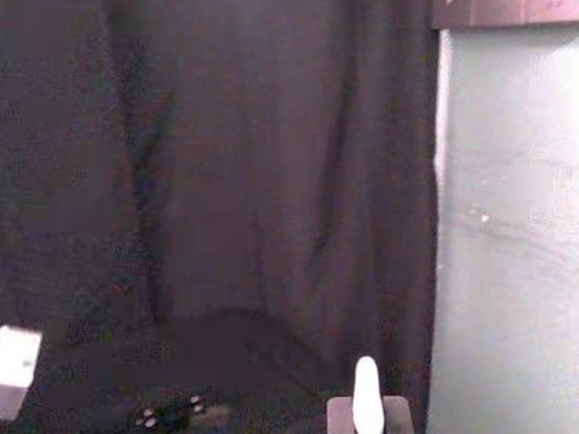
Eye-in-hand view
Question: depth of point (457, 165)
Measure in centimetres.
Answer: 88.0 cm

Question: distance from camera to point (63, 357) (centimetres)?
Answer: 82.8 cm

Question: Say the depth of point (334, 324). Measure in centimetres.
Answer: 97.8 cm

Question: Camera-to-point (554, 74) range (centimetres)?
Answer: 70.4 cm

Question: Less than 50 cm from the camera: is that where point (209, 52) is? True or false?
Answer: False

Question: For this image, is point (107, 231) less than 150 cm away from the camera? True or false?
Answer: True

